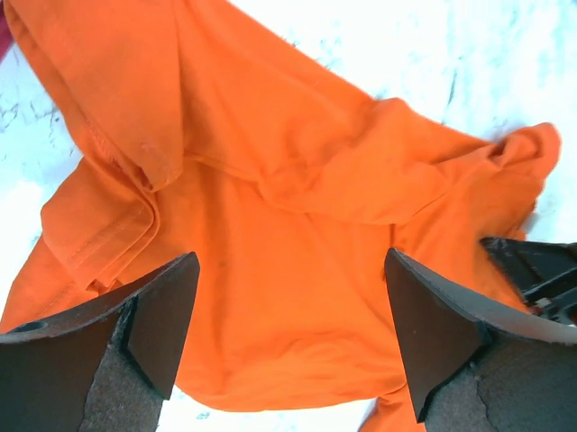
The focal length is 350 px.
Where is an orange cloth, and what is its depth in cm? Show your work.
Pixel: (229, 150)
Endpoints: (179, 386), (300, 53)
Span in the image = sqrt((300 - 179)**2 + (386 - 53)**2) = 354 px
True span ~ 26.9 cm
Depth = focal length * true span / span in the image = 350 * 26.9 / 354 = 26.6 cm
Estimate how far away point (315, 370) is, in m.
0.306
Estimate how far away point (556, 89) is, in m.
0.466
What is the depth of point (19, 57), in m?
0.202
